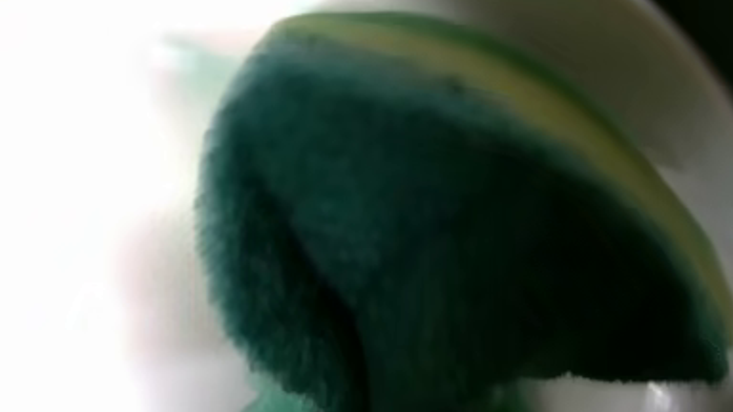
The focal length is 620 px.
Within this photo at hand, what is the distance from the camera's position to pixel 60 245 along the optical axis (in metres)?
0.097

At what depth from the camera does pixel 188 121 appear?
0.093 m

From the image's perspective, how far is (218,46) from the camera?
0.296 ft

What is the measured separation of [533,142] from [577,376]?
4.8cm

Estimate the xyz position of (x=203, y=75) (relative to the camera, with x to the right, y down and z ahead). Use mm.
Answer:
(-24, -19, 91)

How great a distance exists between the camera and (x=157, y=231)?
9.9cm

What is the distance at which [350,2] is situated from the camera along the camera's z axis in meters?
0.091

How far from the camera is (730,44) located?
0.105 metres

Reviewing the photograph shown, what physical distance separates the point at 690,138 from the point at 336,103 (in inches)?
2.66

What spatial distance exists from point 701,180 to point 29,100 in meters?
0.116

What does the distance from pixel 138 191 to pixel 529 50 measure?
0.219 ft

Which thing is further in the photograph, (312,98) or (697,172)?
(697,172)

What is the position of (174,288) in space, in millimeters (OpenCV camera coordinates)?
(-31, 13, 102)

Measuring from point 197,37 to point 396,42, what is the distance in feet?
0.096

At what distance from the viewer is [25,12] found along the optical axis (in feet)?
0.278

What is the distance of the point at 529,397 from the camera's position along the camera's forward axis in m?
0.117

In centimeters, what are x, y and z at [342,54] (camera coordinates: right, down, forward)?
(-0.3, -2.3, 9.2)

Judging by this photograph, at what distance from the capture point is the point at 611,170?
10.8 cm

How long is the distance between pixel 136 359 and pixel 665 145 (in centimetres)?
10.1

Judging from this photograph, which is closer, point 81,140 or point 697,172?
point 81,140
